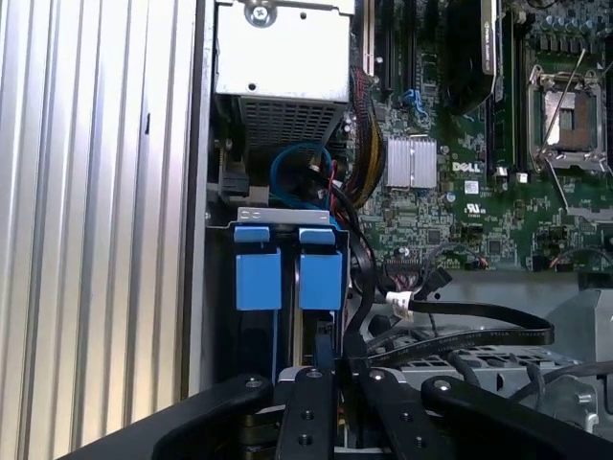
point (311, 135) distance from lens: 23 centimeters
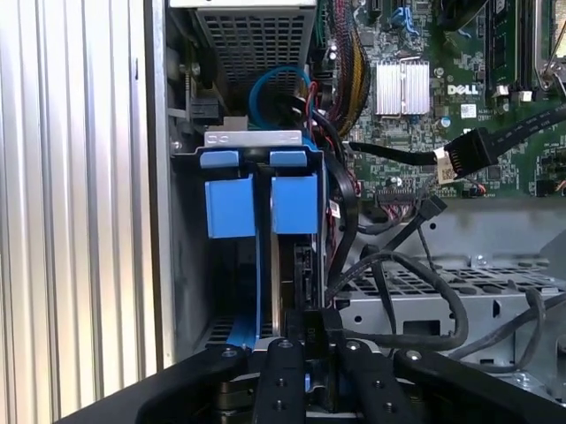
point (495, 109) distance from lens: 29 centimeters
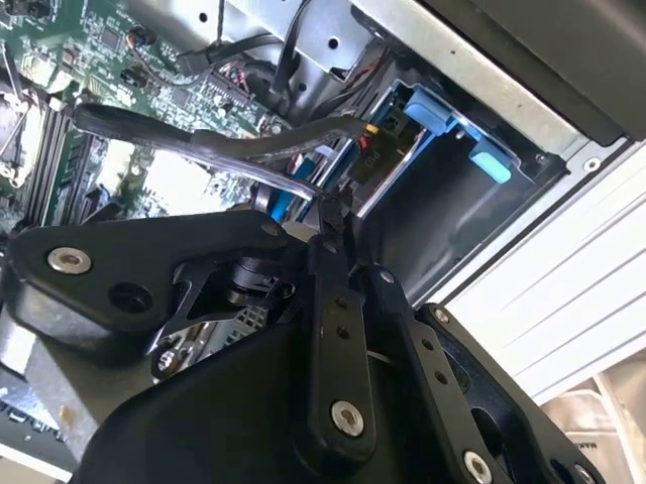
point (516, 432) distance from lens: 8 centimeters
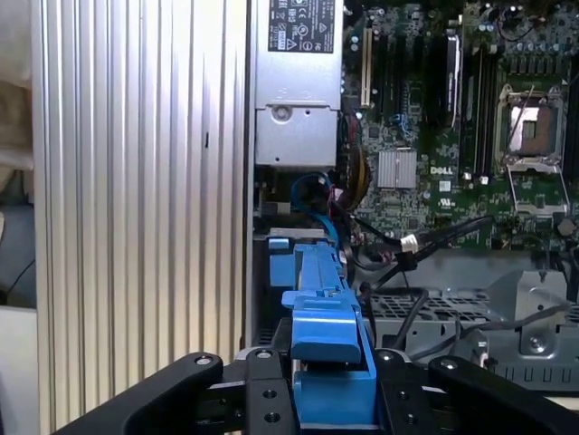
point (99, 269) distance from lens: 45 centimeters
